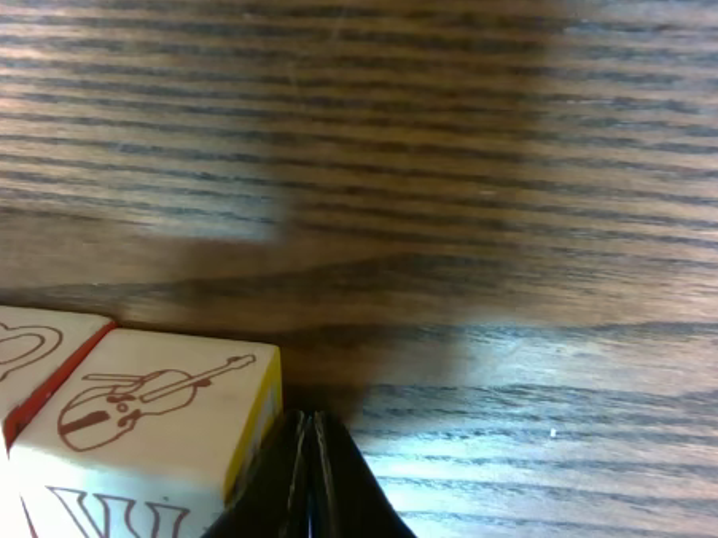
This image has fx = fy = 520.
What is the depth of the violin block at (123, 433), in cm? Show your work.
Real size: about 3.3 cm
Edge pixels: (23, 433), (263, 433)
Apparent size = 263 - 23 = 240 px
Depth = focal length * real size / apparent size = 520 * 3.3 / 240 = 7.2 cm
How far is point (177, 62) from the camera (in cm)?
7.0
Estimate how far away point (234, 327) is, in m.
0.09
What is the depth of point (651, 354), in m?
0.08
